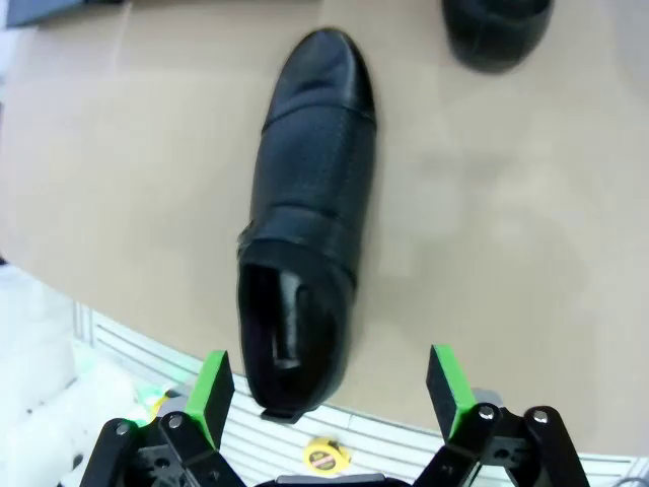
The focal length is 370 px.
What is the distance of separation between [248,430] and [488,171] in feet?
1.619

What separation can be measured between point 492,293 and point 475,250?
3.7 centimetres

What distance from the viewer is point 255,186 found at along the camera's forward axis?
9.65 inches

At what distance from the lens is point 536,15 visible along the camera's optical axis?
147 mm

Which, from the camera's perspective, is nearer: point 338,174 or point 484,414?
point 484,414

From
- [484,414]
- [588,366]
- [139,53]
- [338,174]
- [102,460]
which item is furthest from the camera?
[139,53]

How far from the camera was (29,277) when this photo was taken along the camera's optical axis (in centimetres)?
127.3

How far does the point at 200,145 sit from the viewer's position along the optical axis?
0.981 ft

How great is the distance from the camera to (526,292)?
0.250 meters

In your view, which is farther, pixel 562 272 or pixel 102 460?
pixel 562 272

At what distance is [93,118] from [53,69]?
0.436ft

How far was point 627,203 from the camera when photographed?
215mm

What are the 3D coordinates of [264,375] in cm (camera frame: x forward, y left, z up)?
(21.9, 3.8, -7.8)

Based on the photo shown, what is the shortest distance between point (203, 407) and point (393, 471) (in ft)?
1.569

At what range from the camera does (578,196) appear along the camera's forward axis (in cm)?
22.7

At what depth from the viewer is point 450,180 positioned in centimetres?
25.2

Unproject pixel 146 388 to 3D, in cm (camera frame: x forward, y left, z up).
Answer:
(55.5, 30.8, -23.8)

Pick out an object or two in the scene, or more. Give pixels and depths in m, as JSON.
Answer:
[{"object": "table", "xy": [487, 222], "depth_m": 0.250}, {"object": "shoe", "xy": [304, 233], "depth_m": 0.199}]
